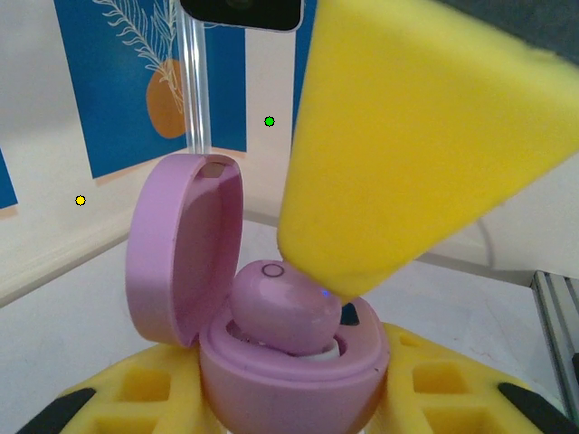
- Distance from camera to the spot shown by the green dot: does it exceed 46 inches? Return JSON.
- {"answer": false}
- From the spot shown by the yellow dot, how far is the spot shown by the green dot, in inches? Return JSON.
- {"answer_in": 15.3}
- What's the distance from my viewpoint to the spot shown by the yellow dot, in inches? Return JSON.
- {"answer_in": 23.7}
